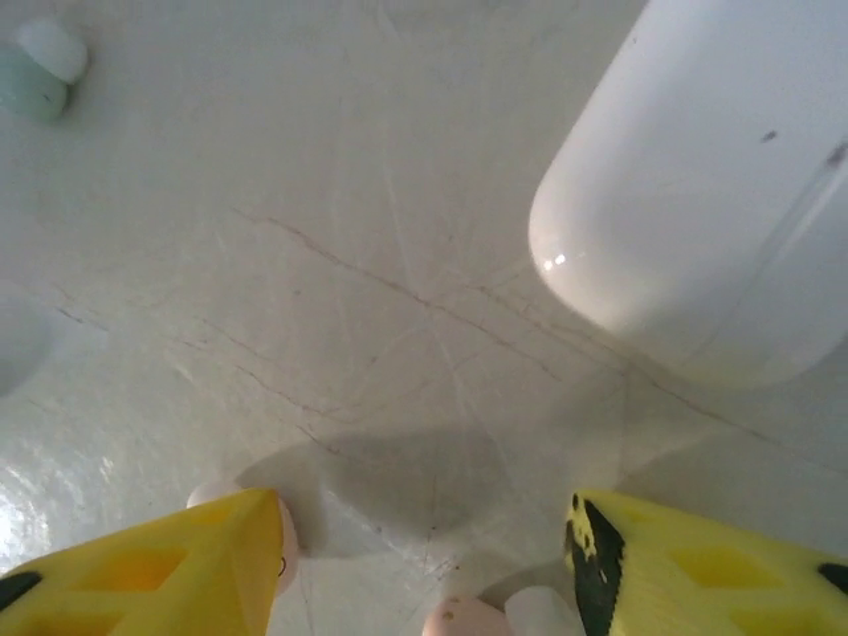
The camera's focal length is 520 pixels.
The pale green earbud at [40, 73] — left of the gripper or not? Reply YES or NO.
YES
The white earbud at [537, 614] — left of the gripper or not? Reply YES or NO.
NO
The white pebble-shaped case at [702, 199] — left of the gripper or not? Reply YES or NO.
NO
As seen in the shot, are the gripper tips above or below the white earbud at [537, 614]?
above
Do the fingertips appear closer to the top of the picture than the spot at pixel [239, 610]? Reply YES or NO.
YES
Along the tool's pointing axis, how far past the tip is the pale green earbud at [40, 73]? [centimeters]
5.4
